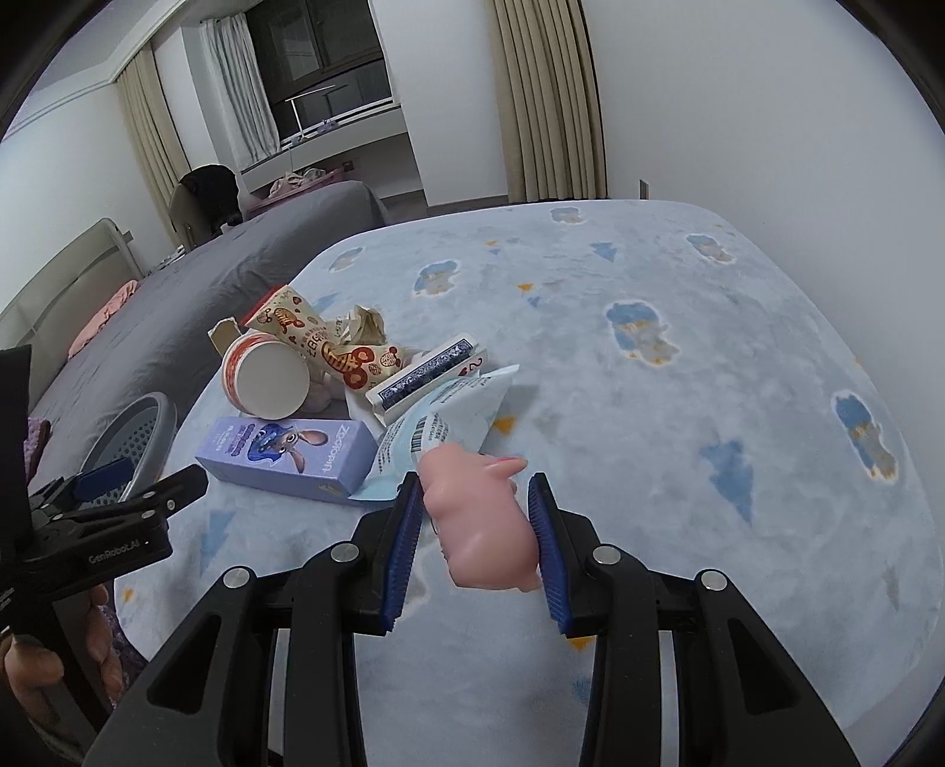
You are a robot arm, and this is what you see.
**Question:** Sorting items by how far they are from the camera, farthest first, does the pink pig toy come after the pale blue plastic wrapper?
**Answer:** yes

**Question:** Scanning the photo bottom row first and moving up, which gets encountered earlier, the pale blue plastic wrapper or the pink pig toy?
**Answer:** the pink pig toy

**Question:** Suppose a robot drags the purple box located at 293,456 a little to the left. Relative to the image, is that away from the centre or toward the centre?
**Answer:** away from the centre

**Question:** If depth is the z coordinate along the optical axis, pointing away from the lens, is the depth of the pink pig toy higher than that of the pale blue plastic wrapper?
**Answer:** no

